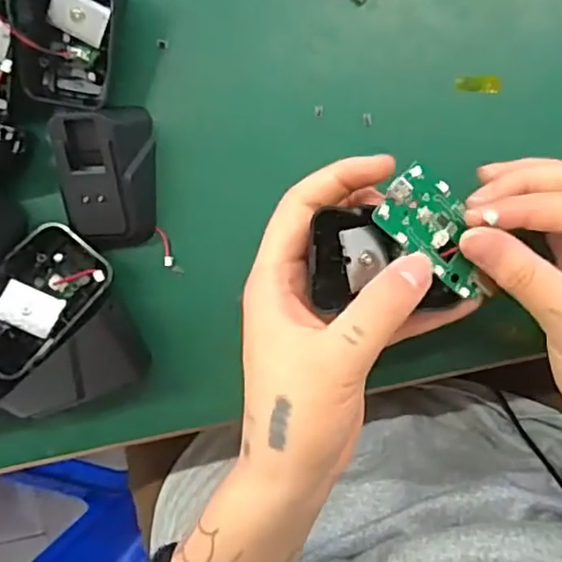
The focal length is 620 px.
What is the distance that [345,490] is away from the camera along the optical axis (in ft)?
1.22

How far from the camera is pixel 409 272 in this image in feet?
0.78

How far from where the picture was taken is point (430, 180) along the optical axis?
0.25m

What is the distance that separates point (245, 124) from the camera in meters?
0.32

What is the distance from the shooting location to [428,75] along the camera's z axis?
30.7 centimetres

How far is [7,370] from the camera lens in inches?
11.92

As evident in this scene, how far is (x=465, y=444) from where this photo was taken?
0.41 metres

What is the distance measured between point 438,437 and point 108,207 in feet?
0.85

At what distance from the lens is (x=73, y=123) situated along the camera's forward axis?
300 millimetres

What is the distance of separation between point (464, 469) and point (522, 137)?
0.22 m

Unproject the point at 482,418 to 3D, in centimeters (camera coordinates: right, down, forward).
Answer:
(14.1, 9.4, 41.7)

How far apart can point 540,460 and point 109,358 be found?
27.5 cm

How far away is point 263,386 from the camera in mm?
252

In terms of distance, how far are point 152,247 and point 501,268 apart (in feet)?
0.58

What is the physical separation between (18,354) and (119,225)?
0.08 m

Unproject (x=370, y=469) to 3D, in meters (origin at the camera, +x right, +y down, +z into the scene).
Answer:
(0.057, 0.116, 0.381)

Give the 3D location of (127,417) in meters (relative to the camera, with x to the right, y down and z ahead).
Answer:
(-0.081, 0.073, 0.348)
